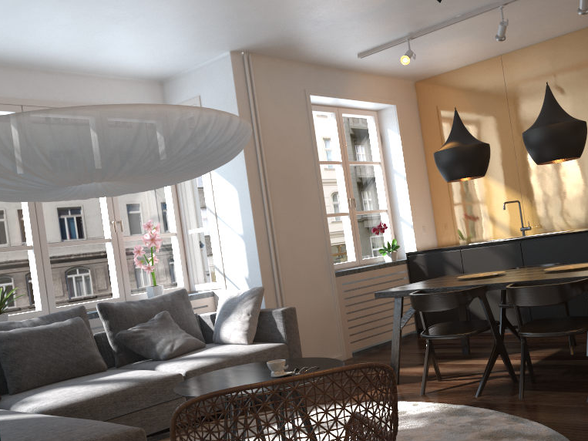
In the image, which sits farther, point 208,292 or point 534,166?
point 534,166

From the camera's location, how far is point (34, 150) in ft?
7.90

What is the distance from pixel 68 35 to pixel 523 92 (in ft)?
14.6

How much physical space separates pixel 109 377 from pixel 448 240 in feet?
14.9

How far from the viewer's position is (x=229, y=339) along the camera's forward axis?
16.5ft

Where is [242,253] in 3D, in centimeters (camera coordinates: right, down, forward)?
(-44, 28, 579)

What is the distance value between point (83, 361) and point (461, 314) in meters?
3.03

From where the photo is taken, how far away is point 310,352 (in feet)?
19.5

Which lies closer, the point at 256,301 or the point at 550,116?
the point at 550,116

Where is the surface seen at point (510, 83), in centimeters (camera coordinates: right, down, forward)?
(224, -141, 707)

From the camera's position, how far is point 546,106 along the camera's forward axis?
4.58m

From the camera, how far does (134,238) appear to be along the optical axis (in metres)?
5.93

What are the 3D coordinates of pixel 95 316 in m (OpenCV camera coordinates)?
(-1.52, 0.73, 5.19)

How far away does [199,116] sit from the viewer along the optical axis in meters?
2.59

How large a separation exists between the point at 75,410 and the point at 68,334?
3.00ft

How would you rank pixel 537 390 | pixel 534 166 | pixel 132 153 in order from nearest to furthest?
1. pixel 132 153
2. pixel 537 390
3. pixel 534 166

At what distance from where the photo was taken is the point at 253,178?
5.74 meters

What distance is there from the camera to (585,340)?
5.58 metres

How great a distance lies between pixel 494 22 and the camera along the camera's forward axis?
598 centimetres

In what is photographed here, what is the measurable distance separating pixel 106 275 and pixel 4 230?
8.16 m

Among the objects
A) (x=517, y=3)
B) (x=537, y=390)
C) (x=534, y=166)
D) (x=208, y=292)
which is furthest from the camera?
(x=534, y=166)

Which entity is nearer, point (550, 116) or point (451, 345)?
point (550, 116)

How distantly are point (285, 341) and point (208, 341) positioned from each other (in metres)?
0.87
